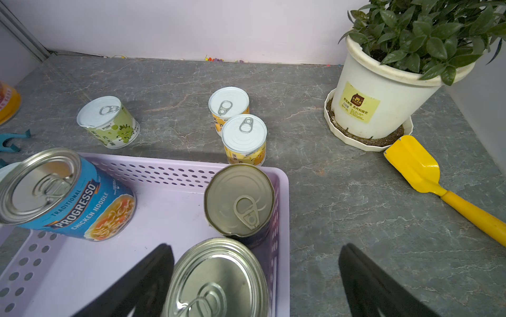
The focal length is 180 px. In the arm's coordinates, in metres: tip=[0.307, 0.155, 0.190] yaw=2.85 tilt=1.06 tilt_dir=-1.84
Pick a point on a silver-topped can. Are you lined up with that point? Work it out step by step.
Silver-topped can: at (239, 198)
Going straight down, the gripper lands at: (257, 266)
Error right in the image ≈ -0.019 m
Error up in the image ≈ 0.056 m
Image right, in the arm's axes = (cos(yaw), sin(yaw)) = (cos(2.85), sin(2.85)) = (-0.958, 0.287)
Image up, in the arm's axes = (-sin(yaw), cos(yaw)) = (-0.287, -0.958)
Move = error right × image right + error up × image up = -0.019 × (-0.958, 0.287) + 0.056 × (-0.287, -0.958) = (0.002, -0.059) m
New position = tip + move = (0.307, 0.155) + (0.002, -0.059) = (0.309, 0.096) m
Length of the move = √(0.002² + (-0.059)²) = 0.059 m
Lined up (within 0.02 m)? 0.059 ≥ 0.02, so no
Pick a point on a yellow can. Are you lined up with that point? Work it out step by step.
Yellow can: at (245, 130)
Going straight down, the gripper lands at: (257, 266)
Error right in the image ≈ -0.021 m
Error up in the image ≈ 0.183 m
Image right, in the arm's axes = (cos(yaw), sin(yaw)) = (cos(2.85), sin(2.85)) = (-0.958, 0.287)
Image up, in the arm's axes = (-sin(yaw), cos(yaw)) = (-0.287, -0.958)
Move = error right × image right + error up × image up = -0.021 × (-0.958, 0.287) + 0.183 × (-0.287, -0.958) = (-0.032, -0.181) m
New position = tip + move = (0.307, 0.155) + (-0.032, -0.181) = (0.275, -0.026) m
Length of the move = √((-0.032)² + (-0.181)²) = 0.184 m
Lined up (within 0.02 m)? 0.184 ≥ 0.02, so no
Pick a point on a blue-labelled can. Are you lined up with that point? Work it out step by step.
Blue-labelled can: at (58, 195)
Going straight down, the gripper lands at: (257, 266)
Error right in the image ≈ -0.212 m
Error up in the image ≈ 0.059 m
Image right, in the arm's axes = (cos(yaw), sin(yaw)) = (cos(2.85), sin(2.85)) = (-0.958, 0.287)
Image up, in the arm's axes = (-sin(yaw), cos(yaw)) = (-0.287, -0.958)
Move = error right × image right + error up × image up = -0.212 × (-0.958, 0.287) + 0.059 × (-0.287, -0.958) = (0.186, -0.117) m
New position = tip + move = (0.307, 0.155) + (0.186, -0.117) = (0.493, 0.038) m
Length of the move = √(0.186² + (-0.117)²) = 0.220 m
Lined up (within 0.02 m)? 0.220 ≥ 0.02, so no
